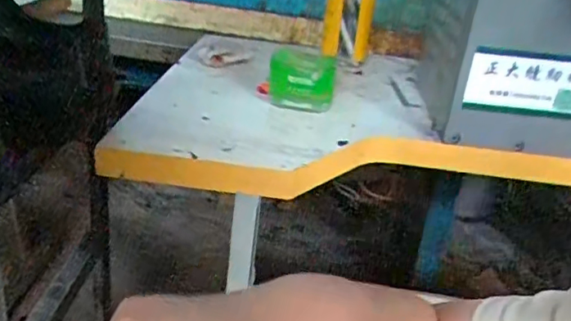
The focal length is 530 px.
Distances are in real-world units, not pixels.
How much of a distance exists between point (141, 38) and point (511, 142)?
816 mm

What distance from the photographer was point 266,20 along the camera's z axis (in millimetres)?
1230

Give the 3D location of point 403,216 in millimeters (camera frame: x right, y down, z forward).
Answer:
(184, 87, 823)

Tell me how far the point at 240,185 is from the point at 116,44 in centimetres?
70.6

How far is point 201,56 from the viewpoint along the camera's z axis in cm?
90.8

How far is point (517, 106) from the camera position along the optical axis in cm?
65.1

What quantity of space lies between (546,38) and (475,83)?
229 millimetres

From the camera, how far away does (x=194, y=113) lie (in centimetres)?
69.6

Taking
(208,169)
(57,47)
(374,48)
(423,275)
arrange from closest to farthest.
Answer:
(208,169), (57,47), (423,275), (374,48)

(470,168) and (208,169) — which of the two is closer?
(208,169)

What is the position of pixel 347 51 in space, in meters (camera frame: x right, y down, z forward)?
(0.129, -0.227, 1.107)

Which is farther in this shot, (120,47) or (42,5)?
(42,5)

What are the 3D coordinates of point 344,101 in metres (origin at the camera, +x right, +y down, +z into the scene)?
(0.087, -0.087, 0.774)

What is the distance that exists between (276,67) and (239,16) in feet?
1.693

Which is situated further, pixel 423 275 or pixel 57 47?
pixel 423 275

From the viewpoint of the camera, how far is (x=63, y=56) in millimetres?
697

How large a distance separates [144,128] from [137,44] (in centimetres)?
56.7

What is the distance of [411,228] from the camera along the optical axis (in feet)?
2.762

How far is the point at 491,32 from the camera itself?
2.105 ft

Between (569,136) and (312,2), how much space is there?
56.2 cm

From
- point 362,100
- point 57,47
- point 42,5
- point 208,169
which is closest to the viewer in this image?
point 208,169

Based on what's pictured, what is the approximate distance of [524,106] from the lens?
2.132 feet

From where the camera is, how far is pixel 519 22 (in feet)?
2.277
